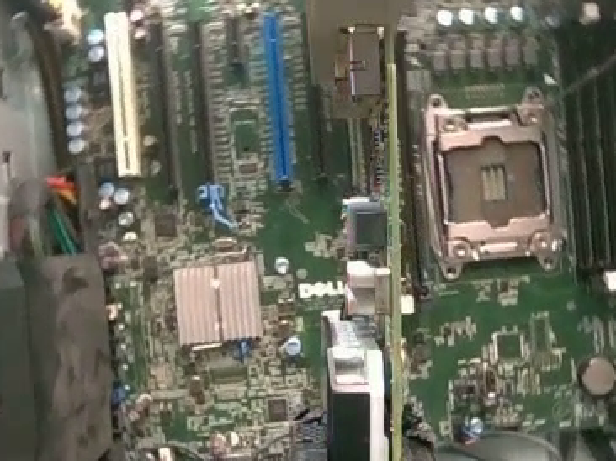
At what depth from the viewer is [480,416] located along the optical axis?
36.7 cm

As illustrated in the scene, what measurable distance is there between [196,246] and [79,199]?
0.212 ft

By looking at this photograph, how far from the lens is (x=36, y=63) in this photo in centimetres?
34.9

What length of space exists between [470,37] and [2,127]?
0.24m

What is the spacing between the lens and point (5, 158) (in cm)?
30.3

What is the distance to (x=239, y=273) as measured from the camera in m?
0.36

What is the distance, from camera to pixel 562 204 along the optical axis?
1.210ft

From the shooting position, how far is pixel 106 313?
0.36 metres

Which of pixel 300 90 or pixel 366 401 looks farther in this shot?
pixel 300 90

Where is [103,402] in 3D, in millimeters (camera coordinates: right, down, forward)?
(-100, 84, 325)

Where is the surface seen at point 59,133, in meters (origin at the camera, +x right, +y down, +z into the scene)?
(-0.133, -0.052, 0.359)

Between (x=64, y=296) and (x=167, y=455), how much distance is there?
0.12 metres

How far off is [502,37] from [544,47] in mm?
25

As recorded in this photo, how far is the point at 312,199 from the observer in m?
0.37

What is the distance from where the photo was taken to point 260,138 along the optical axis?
0.36 metres

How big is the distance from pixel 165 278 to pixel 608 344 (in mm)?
251

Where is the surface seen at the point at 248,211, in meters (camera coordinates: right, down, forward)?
(-0.032, -0.010, 0.364)

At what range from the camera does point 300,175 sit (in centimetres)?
36.5

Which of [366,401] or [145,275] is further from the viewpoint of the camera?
[145,275]

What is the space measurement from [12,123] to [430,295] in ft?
0.75
